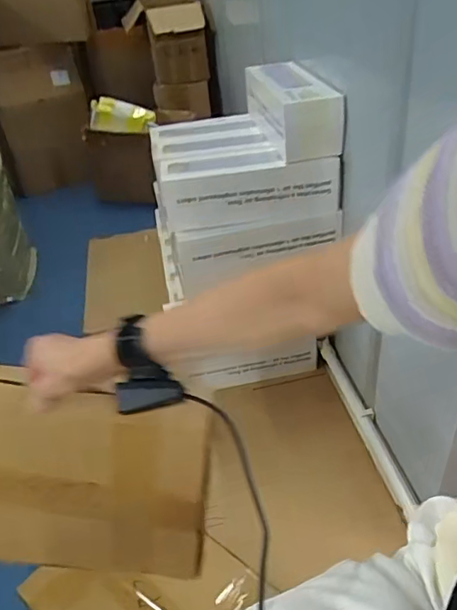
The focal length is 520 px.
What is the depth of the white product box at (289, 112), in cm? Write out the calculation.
Edge pixels: (293, 61), (293, 162)
Actual size ≈ 20.2 cm
Size in the image = 162 - 61 = 101 px
Depth = focal length · actual size / size in the image = 520 · 20.2 / 101 = 104.0 cm
